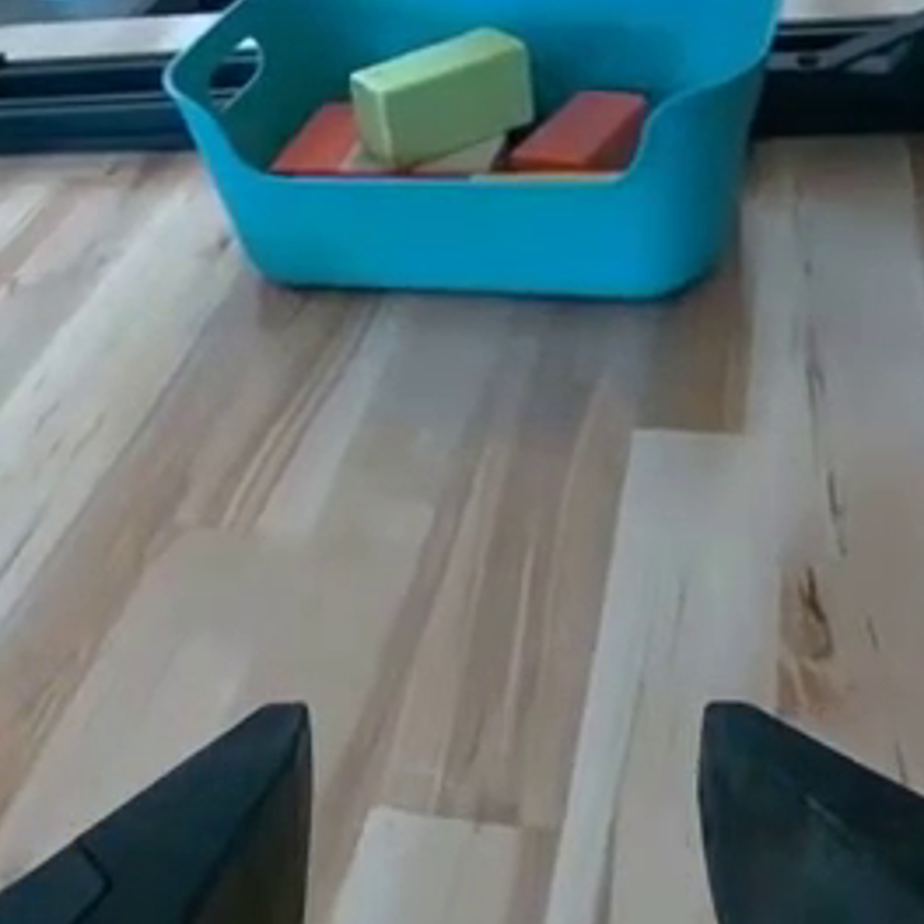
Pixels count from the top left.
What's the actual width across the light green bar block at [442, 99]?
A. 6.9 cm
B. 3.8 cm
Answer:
B. 3.8 cm
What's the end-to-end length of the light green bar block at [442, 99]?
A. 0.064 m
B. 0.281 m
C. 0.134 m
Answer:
A. 0.064 m
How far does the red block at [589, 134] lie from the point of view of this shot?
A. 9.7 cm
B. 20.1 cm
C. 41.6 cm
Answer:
C. 41.6 cm
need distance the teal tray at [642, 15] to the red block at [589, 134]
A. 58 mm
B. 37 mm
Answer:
A. 58 mm
